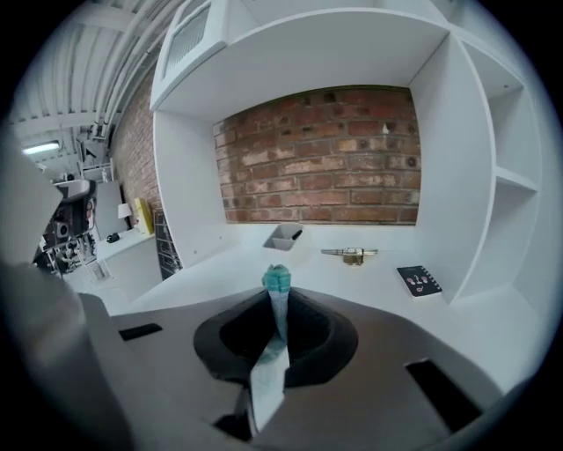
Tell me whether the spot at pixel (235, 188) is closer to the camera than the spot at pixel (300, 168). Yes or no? no
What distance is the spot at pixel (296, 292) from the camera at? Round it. roughly 10 cm
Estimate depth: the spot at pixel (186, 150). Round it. roughly 35 cm
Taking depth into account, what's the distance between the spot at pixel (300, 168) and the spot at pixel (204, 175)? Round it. roughly 35 cm
